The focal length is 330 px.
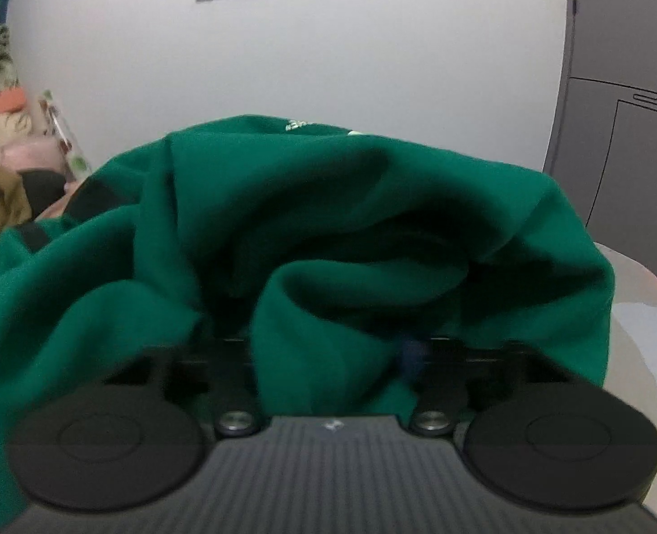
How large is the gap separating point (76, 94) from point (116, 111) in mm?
311

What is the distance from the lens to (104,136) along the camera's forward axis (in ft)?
4.239

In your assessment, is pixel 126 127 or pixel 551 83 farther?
pixel 126 127

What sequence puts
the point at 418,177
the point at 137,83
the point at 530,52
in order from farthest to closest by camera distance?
the point at 137,83
the point at 530,52
the point at 418,177

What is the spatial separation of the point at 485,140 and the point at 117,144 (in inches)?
67.40

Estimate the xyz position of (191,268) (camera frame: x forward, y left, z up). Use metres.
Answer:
(0.119, 0.052, -0.001)

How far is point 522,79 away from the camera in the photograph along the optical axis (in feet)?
3.451

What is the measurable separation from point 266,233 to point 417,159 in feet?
0.178

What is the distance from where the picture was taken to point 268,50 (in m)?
1.096

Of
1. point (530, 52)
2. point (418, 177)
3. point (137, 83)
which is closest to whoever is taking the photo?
point (418, 177)

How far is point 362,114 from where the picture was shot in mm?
1221

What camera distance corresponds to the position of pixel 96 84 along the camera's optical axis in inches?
45.04

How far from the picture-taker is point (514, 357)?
8.0cm

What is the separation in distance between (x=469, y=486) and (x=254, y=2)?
1460 millimetres

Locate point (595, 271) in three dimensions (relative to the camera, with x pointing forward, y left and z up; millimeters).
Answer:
(96, -100, -4)

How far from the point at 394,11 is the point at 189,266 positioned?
132.8cm

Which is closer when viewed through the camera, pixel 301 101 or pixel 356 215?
pixel 356 215

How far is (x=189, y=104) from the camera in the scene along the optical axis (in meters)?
1.224

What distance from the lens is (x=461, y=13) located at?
37.11 inches

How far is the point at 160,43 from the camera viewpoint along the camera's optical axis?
3.493 ft

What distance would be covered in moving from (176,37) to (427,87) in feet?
3.547

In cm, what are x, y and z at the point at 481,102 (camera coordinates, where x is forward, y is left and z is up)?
(113.6, -62.6, 66.6)

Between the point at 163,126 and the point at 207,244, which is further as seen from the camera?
the point at 163,126
